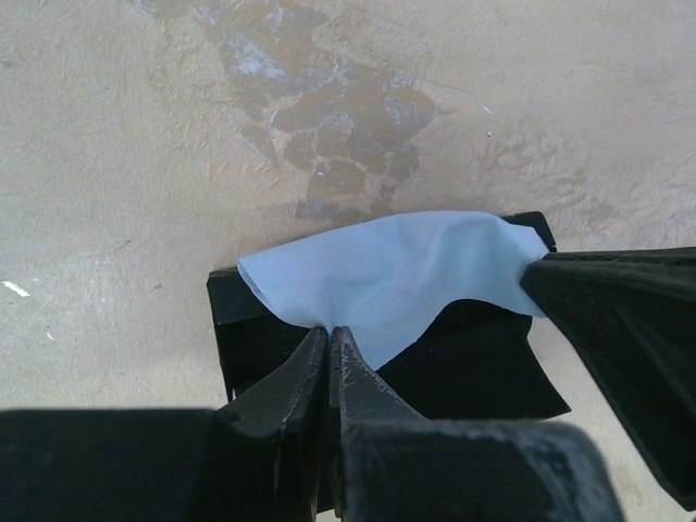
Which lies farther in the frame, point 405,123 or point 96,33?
point 405,123

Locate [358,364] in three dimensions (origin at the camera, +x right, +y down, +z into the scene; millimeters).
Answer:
(1, 25, 104)

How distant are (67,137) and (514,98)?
21.7 centimetres

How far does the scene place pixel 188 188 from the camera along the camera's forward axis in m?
0.19

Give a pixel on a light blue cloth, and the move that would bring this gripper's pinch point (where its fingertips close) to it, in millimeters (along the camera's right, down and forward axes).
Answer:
[381, 272], offset (19, -22, 12)

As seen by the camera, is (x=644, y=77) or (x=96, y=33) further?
(x=644, y=77)

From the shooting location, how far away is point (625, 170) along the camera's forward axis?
9.97 inches

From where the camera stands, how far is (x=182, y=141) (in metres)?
0.18

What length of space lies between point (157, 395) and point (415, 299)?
123 mm

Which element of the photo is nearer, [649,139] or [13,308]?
[13,308]

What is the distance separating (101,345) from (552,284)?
0.599ft

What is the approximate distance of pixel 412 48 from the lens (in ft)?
0.69

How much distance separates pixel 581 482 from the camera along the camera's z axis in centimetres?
3.0

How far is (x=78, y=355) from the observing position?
178 millimetres

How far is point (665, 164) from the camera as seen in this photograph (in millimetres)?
262

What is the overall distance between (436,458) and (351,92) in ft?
0.65

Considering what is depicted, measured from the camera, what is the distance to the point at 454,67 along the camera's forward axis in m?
0.22

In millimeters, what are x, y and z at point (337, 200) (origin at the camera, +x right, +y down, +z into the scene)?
(-8, -31, 205)
